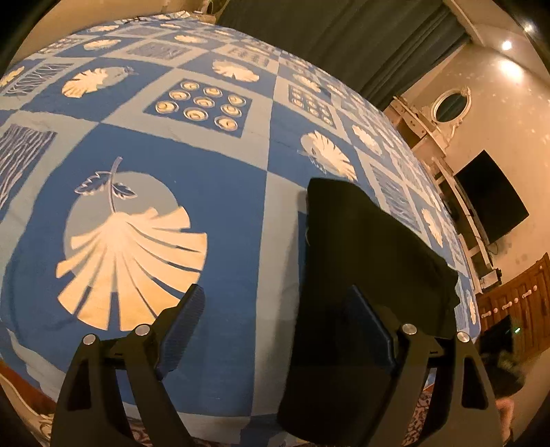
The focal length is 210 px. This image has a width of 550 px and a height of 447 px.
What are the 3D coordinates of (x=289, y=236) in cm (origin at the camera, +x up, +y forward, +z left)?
(-0.5, 21.3, -1.5)

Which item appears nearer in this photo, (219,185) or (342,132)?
(219,185)

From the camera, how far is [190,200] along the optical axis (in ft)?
0.582

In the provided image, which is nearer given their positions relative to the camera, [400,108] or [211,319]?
[211,319]

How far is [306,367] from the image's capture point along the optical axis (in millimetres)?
137

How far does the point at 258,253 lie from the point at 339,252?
2.93 inches

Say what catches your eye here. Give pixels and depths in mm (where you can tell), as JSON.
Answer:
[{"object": "blue patterned bedspread", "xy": [206, 193], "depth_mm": 191}, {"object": "oval mirror", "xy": [450, 107]}, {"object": "dark TV", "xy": [492, 196]}, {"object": "wooden cabinet", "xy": [516, 303]}]

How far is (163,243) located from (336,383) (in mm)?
169

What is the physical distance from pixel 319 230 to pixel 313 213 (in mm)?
24

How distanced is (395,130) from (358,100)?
0.386m

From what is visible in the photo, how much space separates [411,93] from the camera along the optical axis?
217.7cm

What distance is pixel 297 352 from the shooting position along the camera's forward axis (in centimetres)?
14.7

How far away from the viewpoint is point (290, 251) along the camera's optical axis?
0.203 m

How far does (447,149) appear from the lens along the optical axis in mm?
1780

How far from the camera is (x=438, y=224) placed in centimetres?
57.5

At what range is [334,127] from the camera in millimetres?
474

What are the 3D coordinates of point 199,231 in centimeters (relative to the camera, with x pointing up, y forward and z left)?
(0.0, 16.8, 6.3)

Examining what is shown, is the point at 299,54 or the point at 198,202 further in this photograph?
the point at 299,54
